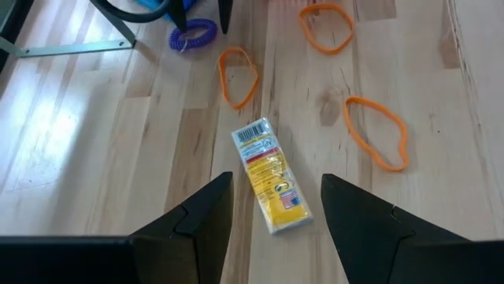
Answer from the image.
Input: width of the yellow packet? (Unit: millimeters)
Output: 34 mm
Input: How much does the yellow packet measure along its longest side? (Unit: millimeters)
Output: 95 mm
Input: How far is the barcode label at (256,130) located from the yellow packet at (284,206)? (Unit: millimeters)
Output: 71 mm
